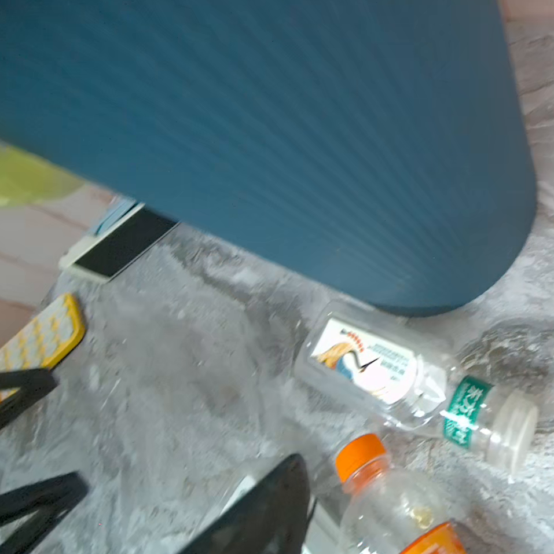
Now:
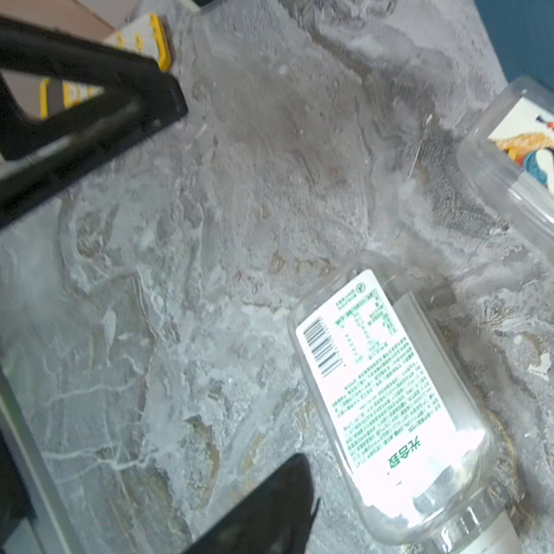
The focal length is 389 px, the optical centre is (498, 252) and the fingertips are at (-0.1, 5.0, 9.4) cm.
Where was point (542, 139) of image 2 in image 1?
[345, 346]
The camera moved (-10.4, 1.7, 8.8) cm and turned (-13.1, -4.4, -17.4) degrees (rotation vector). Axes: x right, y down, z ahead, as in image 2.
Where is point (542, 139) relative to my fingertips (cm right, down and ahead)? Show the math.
In image 1: (345, 346)
Lens distortion: small
With the camera's turn undone = (345, 346) rotated by (13.1, 4.4, 17.4) degrees = (373, 212)
Disparity in x = 373 − 542 = -169 px
Pixels from centre = 373 − 498 = -125 px
Depth = (focal length × move right − pixels from centre × move ahead) / disparity = (389 × (-10.4) − (-125) × 8.8) / (-169) = (-4045.6 − (-1100)) / (-169) = -2945.6 / (-169) = 17.4 cm
Right of the camera ≈ 2.0 cm
Down from the camera ≈ -4.8 cm
From the fingertips = (right, down, depth) − fingertips = (2.0, -4.8, 17.4) − (-0.1, 5.0, 9.4) = (2.1, -9.8, 8.0) cm
Between the fingers? no
